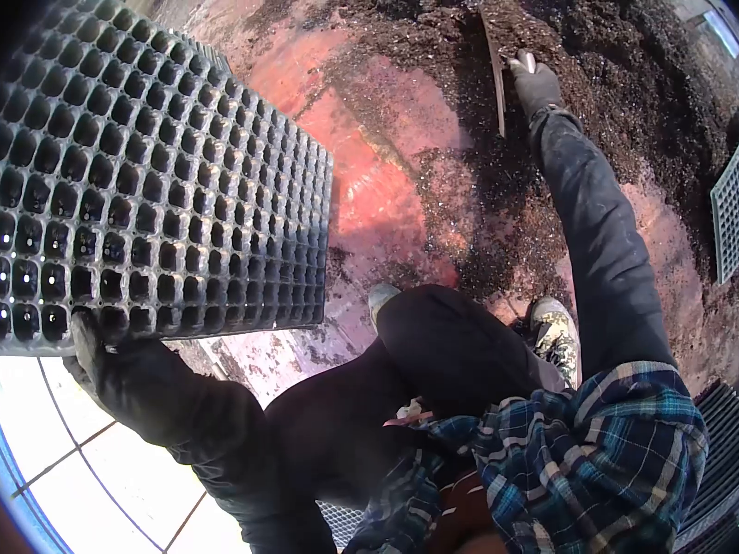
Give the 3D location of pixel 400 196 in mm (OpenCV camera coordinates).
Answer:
(59, -157, 538)

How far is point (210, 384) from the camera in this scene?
7.50 inches

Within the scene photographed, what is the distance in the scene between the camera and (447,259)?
53.9cm

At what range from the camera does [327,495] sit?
0.927ft

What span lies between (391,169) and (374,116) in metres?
0.121

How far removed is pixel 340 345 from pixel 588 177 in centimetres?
61.9

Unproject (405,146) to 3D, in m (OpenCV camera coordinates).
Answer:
(0.066, -0.254, 0.507)

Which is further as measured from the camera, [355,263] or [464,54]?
[355,263]

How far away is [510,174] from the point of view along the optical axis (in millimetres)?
426

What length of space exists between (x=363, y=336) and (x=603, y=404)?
557 millimetres

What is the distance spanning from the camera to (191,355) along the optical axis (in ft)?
3.238

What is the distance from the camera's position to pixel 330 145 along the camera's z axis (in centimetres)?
57.3

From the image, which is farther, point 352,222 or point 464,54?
point 352,222

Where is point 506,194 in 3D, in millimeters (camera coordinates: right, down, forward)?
(245, -150, 454)

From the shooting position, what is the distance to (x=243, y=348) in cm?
82.8

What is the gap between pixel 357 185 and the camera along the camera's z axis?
0.563 metres

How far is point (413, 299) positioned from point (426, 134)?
0.327 m

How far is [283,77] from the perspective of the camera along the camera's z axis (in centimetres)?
56.6

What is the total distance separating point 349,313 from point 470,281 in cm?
28.2

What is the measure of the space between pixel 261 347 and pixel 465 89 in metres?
0.833
